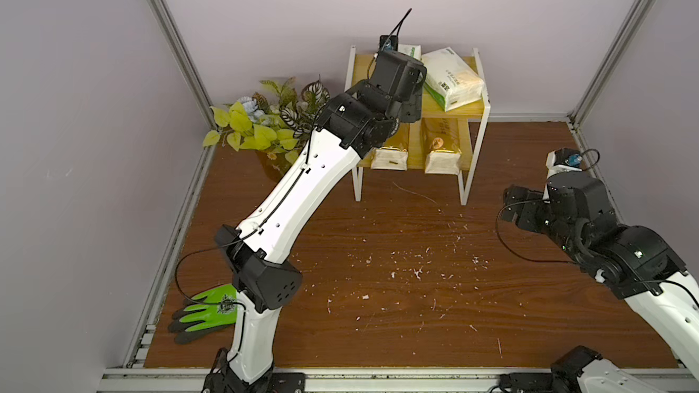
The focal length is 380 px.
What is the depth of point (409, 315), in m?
0.850
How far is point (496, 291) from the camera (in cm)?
88.1
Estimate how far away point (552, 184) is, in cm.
51.9
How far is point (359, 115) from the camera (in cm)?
50.8
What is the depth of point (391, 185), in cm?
107.8
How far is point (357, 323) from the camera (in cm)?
84.0
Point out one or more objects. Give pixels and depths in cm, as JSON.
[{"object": "wooden two-tier shelf white frame", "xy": [447, 142], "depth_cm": 84.6}, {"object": "potted plant in glass vase", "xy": [268, 120], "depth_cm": 93.7}]
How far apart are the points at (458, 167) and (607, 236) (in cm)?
39.1
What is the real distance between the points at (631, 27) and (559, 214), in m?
0.735
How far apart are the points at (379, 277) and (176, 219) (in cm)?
59.5
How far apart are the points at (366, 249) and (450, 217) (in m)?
0.240
